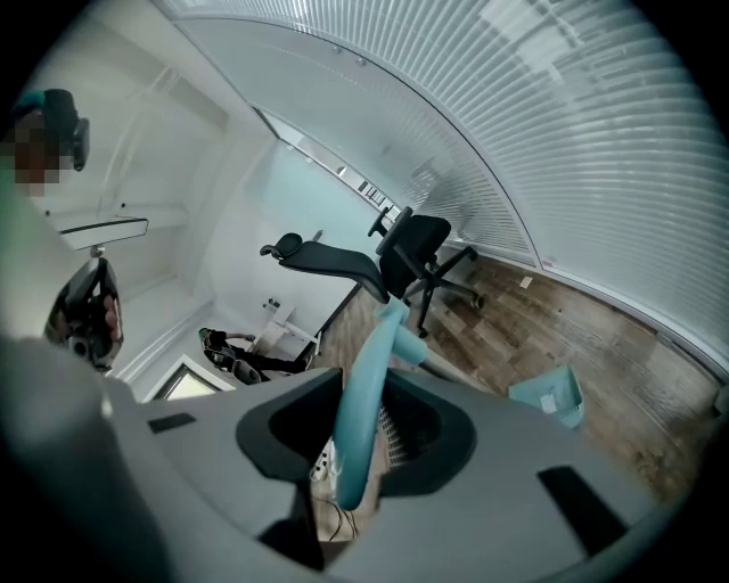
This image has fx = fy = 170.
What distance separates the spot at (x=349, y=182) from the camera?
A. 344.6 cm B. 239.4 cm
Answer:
B. 239.4 cm
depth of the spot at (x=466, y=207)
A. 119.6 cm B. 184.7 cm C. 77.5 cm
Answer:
C. 77.5 cm
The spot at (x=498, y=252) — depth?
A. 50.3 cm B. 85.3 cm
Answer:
B. 85.3 cm
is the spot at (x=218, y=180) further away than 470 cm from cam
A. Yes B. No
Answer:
B. No
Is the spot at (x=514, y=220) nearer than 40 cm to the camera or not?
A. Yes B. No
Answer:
B. No
